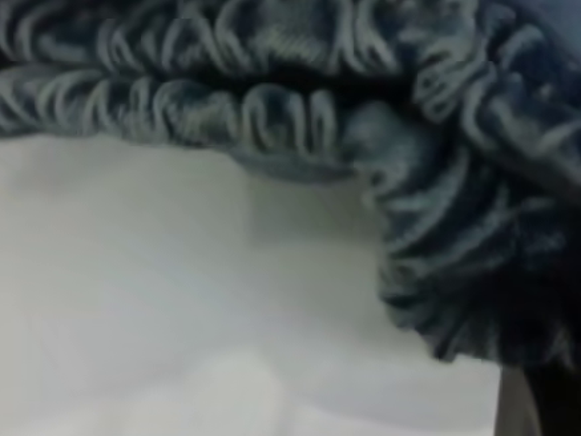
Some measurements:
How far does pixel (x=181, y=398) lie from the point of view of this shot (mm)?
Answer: 177 mm
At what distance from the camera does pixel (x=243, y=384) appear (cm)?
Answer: 18 cm
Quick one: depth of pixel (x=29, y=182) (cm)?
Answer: 16 cm
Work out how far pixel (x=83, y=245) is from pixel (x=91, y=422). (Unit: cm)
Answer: 4 cm
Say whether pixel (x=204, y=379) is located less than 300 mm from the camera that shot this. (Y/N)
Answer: Y
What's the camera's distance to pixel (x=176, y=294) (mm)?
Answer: 171 mm
